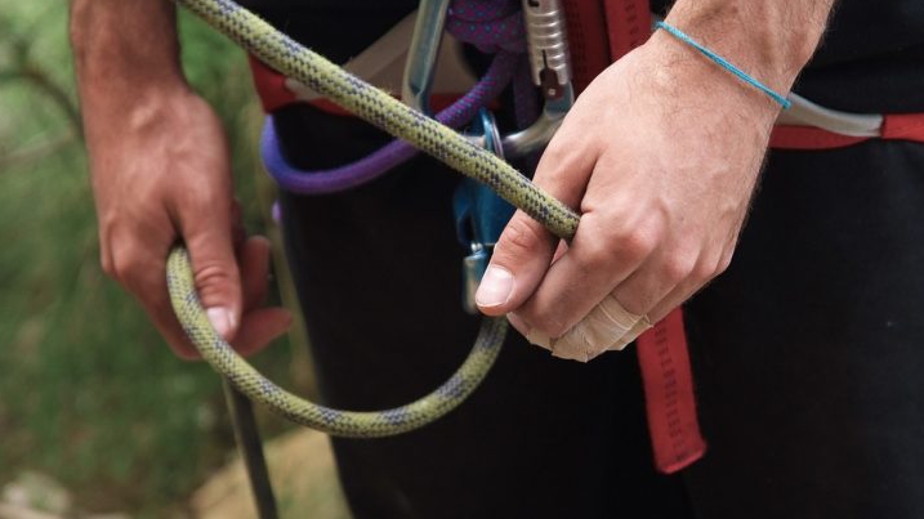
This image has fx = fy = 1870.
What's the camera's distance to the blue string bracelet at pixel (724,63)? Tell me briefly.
Measured from the camera, the blue string bracelet at pixel (724,63) is 76.2 centimetres away.

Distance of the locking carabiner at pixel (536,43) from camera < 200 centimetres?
Yes

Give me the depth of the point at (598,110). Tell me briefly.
The distance between the lens and the point at (598,110) is 76.3 centimetres.

